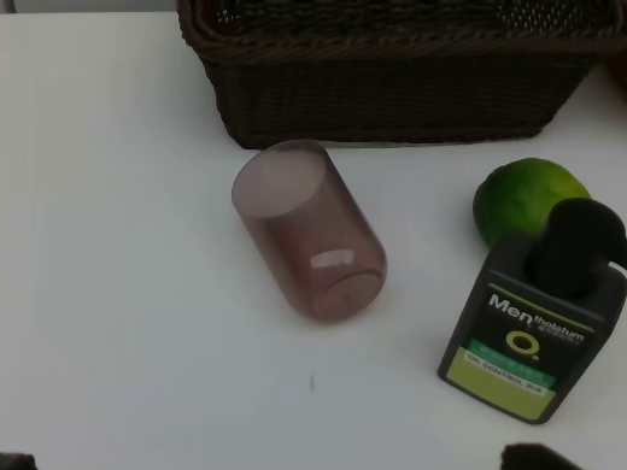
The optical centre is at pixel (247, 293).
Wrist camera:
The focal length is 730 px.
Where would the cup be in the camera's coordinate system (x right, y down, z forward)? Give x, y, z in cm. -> (3.5, -3.6, 40.9)
